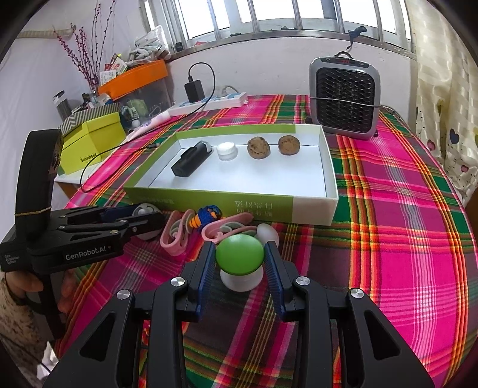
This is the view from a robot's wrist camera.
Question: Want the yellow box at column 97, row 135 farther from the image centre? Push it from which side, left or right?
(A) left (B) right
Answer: B

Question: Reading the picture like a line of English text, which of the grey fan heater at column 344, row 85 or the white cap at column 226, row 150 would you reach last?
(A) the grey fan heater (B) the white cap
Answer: A

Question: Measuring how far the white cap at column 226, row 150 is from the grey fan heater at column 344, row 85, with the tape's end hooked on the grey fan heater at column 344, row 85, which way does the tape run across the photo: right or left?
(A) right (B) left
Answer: B

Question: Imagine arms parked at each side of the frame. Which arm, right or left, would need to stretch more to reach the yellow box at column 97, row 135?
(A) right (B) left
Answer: A

